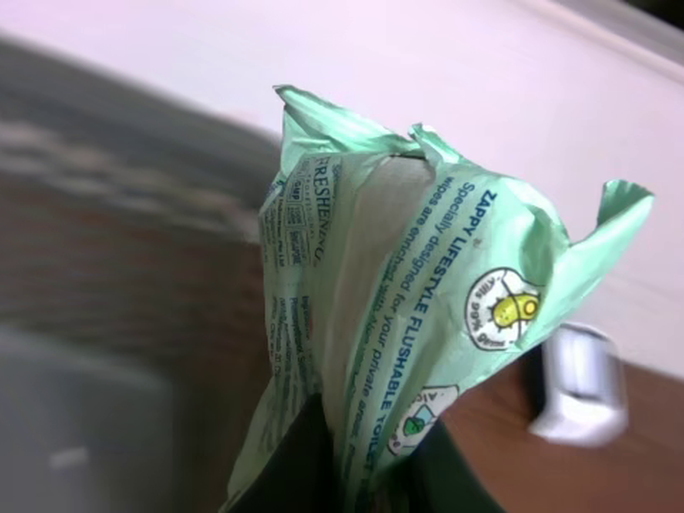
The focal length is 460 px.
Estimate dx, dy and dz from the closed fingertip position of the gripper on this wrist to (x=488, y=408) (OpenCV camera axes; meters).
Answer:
(0.173, 0.148, 0.451)

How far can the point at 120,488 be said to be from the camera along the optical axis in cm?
34.7

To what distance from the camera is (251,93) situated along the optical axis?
417 millimetres

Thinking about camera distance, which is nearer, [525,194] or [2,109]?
[525,194]

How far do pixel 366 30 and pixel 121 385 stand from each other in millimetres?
356

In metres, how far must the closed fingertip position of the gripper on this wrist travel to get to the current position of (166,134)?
0.209

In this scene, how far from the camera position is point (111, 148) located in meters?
0.257

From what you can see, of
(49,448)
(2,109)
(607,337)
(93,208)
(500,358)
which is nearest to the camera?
(500,358)

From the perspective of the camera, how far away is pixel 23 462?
33.9 cm

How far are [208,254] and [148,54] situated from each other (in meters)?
0.214

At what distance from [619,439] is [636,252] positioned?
0.256 metres

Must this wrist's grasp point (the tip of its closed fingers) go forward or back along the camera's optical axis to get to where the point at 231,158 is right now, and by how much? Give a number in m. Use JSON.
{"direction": "forward", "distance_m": 0.160}

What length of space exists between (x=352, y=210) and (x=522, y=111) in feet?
1.217

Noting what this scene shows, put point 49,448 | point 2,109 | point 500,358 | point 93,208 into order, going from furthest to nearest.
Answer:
point 49,448 → point 93,208 → point 2,109 → point 500,358

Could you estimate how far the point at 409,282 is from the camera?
0.227 ft

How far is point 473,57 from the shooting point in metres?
0.373

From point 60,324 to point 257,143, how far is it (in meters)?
0.247

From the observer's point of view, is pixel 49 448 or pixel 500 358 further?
pixel 49 448

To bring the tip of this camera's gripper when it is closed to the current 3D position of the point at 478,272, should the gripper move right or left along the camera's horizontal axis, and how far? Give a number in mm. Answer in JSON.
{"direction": "right", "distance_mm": 17}

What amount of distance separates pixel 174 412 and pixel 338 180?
36.5 cm

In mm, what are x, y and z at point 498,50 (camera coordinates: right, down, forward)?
(127, -167, 368)

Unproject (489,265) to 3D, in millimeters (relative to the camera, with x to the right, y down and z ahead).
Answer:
(21, 1, 65)

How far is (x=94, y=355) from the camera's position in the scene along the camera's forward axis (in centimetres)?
39.6

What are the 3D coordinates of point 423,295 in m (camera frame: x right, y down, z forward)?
(0.012, 0.006, 0.068)

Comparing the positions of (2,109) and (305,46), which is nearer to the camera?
(2,109)

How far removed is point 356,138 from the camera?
0.341ft

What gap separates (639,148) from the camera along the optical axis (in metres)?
0.409
